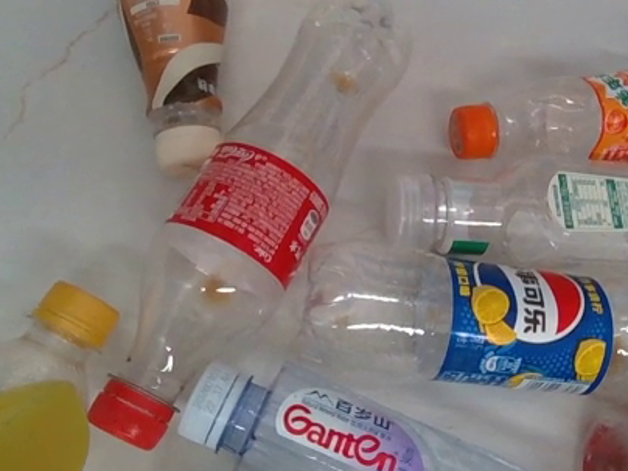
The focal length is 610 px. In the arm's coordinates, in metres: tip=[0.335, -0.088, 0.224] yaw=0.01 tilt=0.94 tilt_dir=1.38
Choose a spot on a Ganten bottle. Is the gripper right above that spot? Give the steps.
Ganten bottle: at (362, 448)
Where the gripper would land: (283, 456)
Error right in the image ≈ 0.030 m
Error up in the image ≈ 0.003 m
Image right, in the arm's axes = (cos(yaw), sin(yaw)) = (cos(0.01), sin(0.01)) = (1.000, 0.010)
Image up, in the arm's axes = (-sin(yaw), cos(yaw)) = (-0.010, 1.000)
Move = error right * image right + error up * image up = 0.030 * (1.000, 0.010) + 0.003 * (-0.010, 1.000) = (0.030, 0.003) m
New position = tip + move = (0.335, -0.088) + (0.030, 0.003) = (0.365, -0.085) m
Distance to move = sqrt(0.030^2 + 0.003^2) = 0.030 m
Lined up (within 0.02 m)? 0.030 >= 0.02, so no
